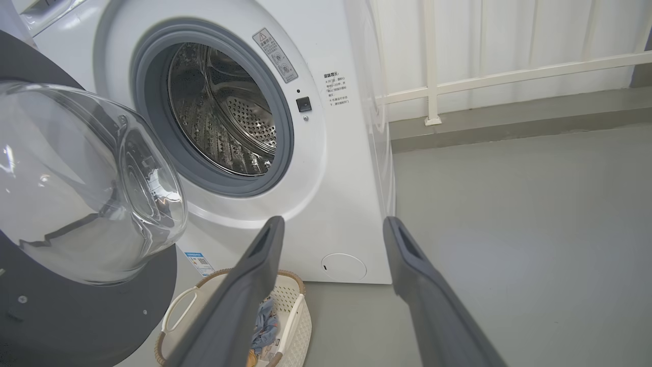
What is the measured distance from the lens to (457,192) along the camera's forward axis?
2.652 feet

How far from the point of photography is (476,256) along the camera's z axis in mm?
588

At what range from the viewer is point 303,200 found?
0.492 m

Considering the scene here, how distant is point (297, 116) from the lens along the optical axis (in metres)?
0.402

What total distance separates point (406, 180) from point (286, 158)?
2.039 feet

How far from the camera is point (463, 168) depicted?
913 mm

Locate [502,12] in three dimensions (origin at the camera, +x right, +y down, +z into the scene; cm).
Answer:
(65.5, -62.8, 87.6)

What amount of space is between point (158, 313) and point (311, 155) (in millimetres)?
335

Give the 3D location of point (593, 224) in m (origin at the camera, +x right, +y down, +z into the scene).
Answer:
(0.653, 0.099, 0.571)

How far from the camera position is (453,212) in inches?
28.95

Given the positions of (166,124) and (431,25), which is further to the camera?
(431,25)

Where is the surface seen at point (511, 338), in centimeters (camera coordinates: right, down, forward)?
(33.5, 27.8, 42.8)

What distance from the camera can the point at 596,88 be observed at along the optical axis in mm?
988

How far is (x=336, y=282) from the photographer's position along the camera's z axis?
598 mm

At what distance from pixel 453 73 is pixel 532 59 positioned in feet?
0.898

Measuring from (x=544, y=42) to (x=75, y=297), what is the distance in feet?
4.623

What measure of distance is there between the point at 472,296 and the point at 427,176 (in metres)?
0.497

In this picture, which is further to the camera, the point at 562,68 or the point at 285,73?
the point at 562,68

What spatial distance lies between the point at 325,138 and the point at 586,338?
0.557 meters

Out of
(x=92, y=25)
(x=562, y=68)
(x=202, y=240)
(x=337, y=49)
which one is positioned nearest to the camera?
(x=337, y=49)

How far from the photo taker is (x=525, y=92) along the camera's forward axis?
1076 mm

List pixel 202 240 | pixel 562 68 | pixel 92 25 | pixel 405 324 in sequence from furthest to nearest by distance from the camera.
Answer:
pixel 562 68 → pixel 202 240 → pixel 405 324 → pixel 92 25

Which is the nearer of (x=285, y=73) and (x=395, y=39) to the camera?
(x=285, y=73)
